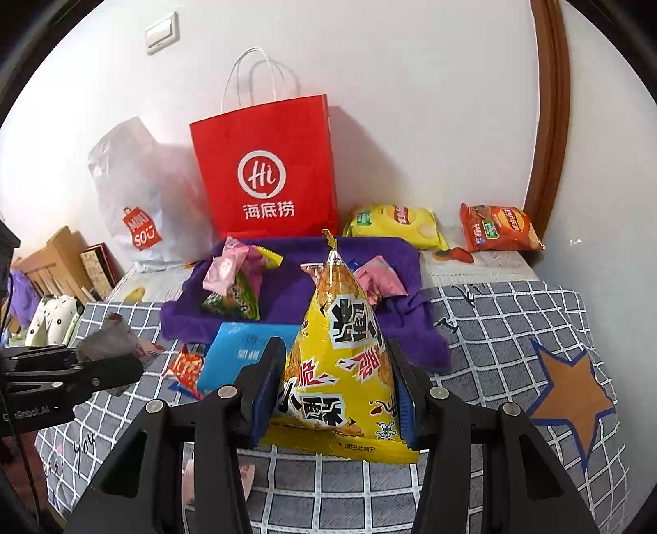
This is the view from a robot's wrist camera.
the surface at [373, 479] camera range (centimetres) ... 17.0
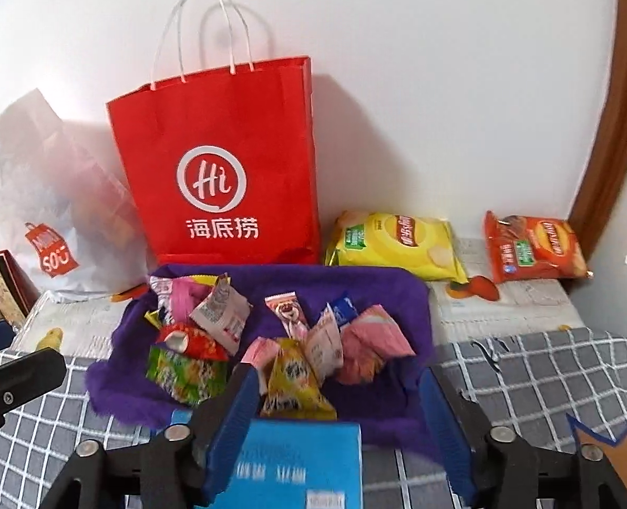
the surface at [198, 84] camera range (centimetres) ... 27.5
